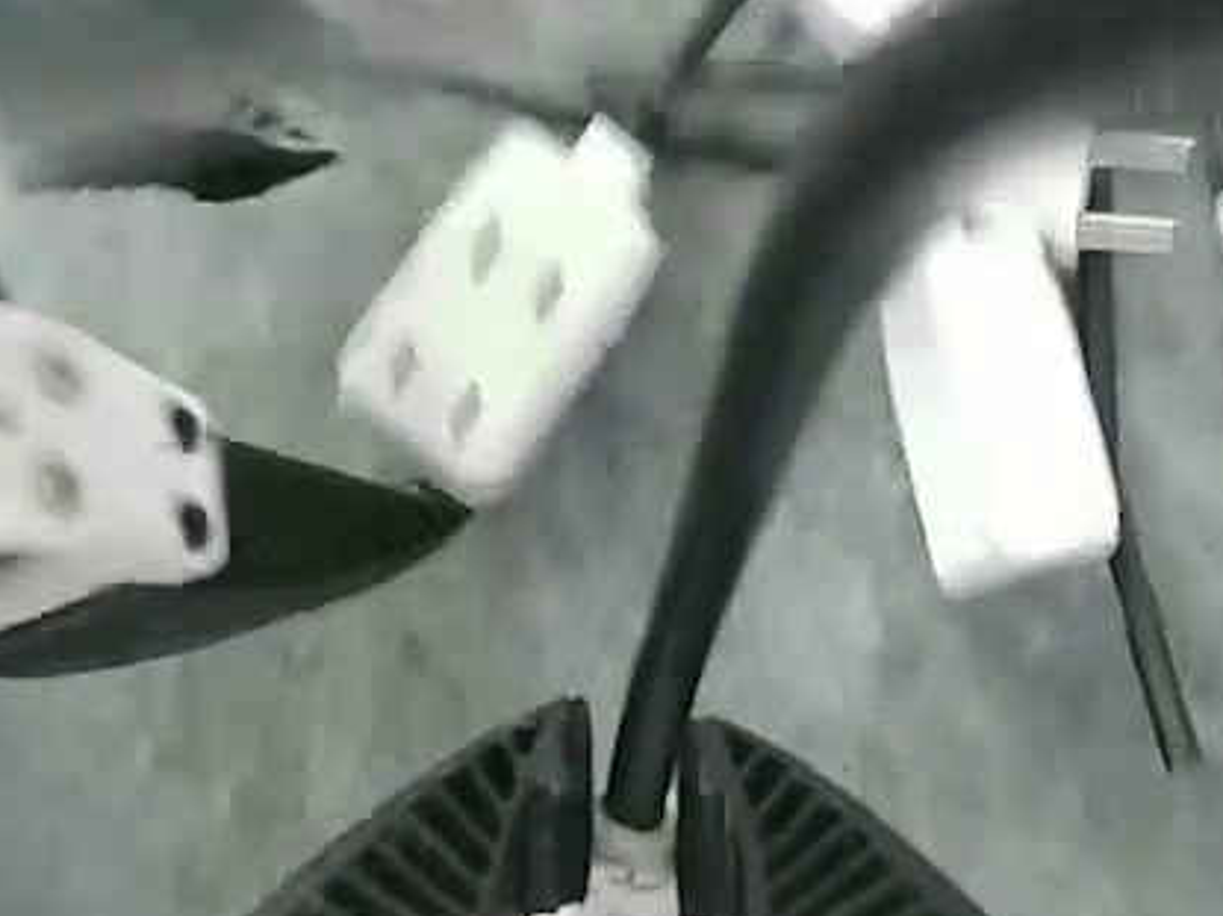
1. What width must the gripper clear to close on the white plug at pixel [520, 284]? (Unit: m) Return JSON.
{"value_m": 0.034}
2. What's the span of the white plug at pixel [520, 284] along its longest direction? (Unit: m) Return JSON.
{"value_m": 0.067}
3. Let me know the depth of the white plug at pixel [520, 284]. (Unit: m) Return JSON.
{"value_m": 0.213}
